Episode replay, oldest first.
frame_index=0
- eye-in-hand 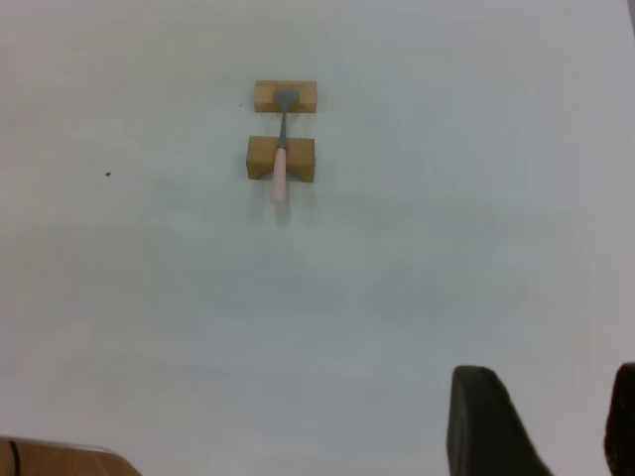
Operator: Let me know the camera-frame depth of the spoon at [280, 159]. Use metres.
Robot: 0.534
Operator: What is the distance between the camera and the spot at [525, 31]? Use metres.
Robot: 0.659
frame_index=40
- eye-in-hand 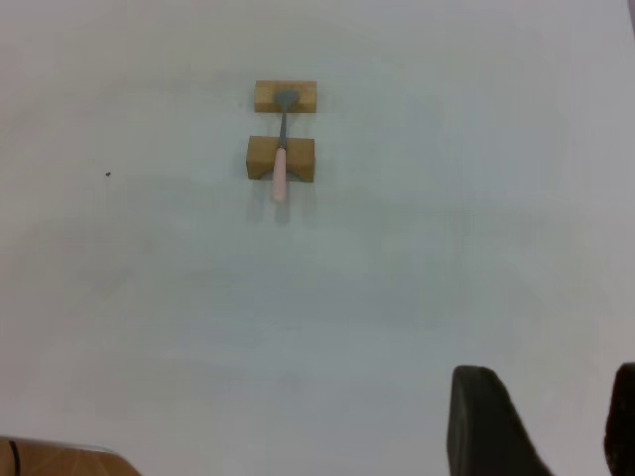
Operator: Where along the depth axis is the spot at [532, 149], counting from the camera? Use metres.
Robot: 0.584
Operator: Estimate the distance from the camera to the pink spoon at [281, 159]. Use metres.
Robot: 0.535
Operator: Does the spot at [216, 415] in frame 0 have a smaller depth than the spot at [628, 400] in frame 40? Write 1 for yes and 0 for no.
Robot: 0
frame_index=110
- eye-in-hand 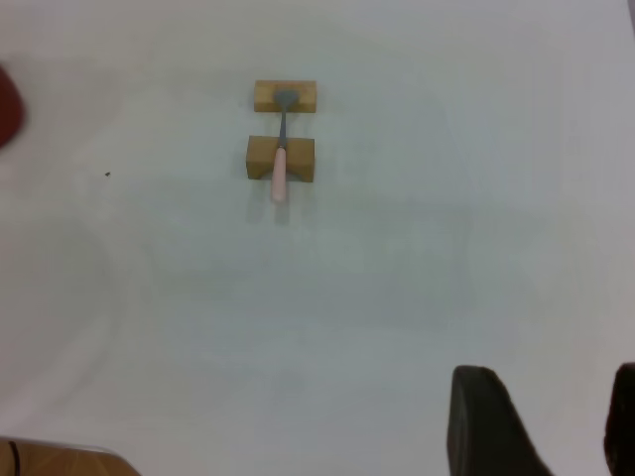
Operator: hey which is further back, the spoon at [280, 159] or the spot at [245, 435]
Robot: spoon at [280, 159]
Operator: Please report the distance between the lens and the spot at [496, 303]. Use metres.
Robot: 0.507
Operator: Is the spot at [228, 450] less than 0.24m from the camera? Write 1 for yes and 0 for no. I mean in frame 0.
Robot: 0
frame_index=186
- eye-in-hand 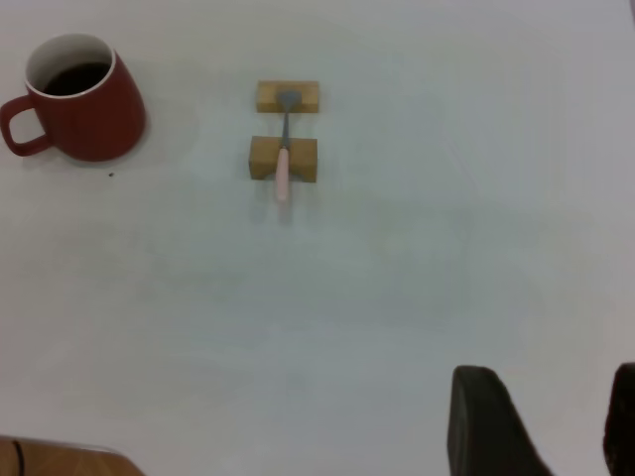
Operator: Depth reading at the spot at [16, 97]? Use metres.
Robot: 0.548
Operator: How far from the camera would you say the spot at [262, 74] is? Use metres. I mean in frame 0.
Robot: 0.623
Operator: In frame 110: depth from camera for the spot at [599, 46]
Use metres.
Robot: 0.650
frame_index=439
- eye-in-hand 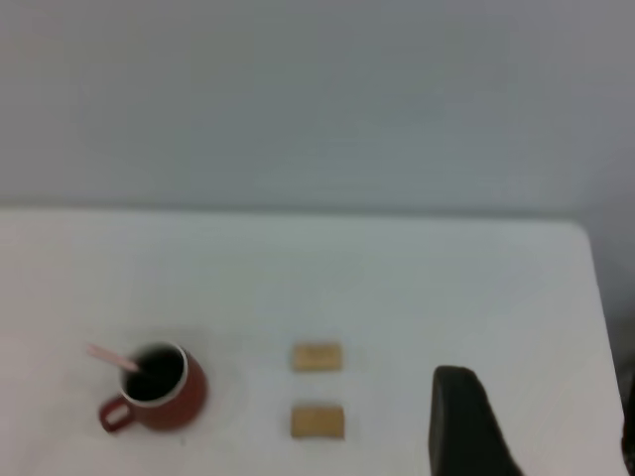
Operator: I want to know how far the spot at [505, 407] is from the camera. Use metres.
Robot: 0.725
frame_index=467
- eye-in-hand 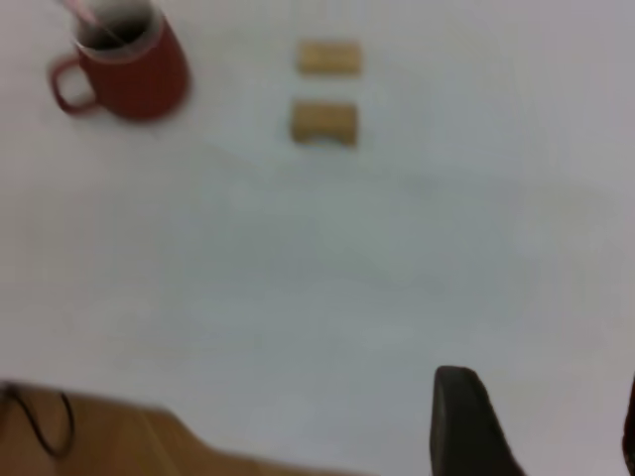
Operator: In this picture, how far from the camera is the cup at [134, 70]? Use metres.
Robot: 0.525
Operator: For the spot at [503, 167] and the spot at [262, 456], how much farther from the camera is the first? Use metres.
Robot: 0.097
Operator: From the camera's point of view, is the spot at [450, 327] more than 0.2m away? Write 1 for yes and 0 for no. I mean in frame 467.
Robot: 1
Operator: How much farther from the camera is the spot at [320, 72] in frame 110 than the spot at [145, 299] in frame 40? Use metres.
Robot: 0.121
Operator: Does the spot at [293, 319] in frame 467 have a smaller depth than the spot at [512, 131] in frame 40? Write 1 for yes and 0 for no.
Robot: 1
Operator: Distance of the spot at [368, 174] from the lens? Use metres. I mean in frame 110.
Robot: 0.567
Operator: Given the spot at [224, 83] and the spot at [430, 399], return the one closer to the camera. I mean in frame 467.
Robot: spot at [430, 399]
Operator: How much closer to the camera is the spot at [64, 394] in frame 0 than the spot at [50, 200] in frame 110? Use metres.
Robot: 0.080
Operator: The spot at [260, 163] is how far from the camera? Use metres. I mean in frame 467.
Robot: 0.560
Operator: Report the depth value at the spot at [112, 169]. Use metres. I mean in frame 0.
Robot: 0.565
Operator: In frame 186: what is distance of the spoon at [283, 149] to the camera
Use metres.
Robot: 0.540
